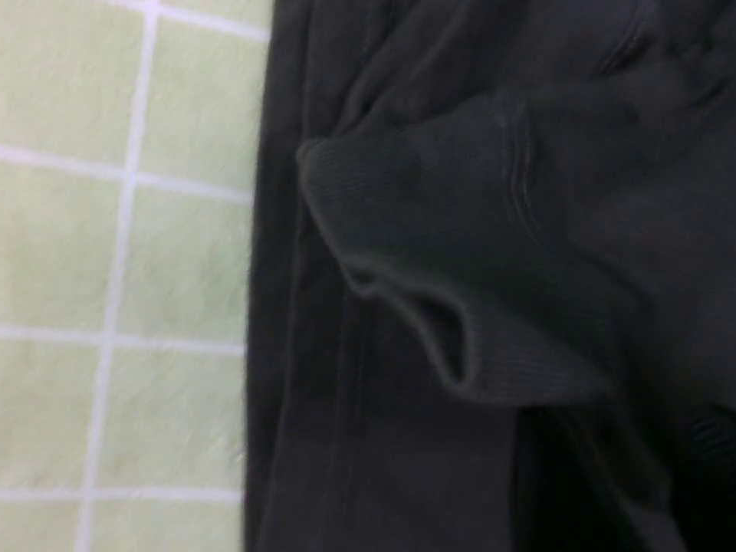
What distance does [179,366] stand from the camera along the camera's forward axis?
173 mm

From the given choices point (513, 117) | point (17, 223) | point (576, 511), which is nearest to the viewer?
point (576, 511)

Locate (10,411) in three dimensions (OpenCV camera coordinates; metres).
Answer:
(-0.084, 0.032, 0.162)

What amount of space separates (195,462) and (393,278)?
0.239 feet

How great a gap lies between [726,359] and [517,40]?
107 mm

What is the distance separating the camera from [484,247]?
0.576 ft

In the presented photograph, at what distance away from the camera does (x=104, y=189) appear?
0.161 m

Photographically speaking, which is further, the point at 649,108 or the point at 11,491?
the point at 649,108

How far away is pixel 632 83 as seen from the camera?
7.35 inches

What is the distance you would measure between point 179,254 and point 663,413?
0.140 metres

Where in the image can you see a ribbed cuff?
[421,254]

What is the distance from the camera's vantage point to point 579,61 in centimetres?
18.5

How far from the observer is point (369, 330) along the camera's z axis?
0.180 metres

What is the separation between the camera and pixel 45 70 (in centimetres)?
15.4

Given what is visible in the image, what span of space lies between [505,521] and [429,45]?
0.435 ft

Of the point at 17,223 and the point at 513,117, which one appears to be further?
the point at 513,117

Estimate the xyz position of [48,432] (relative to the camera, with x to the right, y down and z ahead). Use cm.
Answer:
(-7.6, 3.8, 16.5)

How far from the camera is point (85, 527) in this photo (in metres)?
0.172
